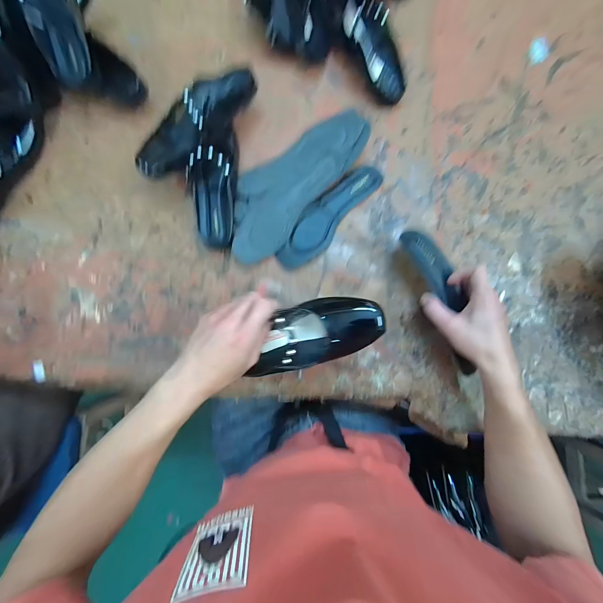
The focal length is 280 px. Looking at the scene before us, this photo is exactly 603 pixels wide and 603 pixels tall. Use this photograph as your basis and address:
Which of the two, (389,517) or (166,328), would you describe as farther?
(166,328)

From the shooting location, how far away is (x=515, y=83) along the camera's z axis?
487 millimetres

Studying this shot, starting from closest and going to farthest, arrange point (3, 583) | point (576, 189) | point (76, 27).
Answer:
point (3, 583) < point (76, 27) < point (576, 189)

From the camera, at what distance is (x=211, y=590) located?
21.9cm

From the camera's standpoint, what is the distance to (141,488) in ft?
1.008

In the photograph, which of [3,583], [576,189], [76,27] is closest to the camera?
[3,583]

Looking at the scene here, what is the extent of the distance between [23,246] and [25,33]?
0.320 metres

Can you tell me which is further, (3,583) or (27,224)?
(27,224)

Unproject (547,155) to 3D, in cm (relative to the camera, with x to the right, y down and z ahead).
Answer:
(41.5, -24.6, 47.5)

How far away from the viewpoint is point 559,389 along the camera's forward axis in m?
0.428

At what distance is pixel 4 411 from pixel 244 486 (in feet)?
1.614

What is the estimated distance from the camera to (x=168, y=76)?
19.34 inches

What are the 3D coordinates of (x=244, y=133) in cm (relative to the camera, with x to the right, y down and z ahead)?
(-9.8, -29.1, 48.6)

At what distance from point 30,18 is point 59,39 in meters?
0.033

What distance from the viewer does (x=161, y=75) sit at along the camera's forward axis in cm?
49.1

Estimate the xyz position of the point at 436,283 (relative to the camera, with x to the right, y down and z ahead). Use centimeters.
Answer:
(19.4, -2.6, 40.6)

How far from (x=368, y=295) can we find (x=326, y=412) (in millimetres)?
235

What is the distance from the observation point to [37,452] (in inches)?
21.44

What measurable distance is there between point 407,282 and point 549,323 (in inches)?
8.98

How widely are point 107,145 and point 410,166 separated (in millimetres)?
525

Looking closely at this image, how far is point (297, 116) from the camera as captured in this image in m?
0.484

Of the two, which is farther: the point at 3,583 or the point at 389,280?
the point at 389,280

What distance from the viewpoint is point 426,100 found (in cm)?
47.8
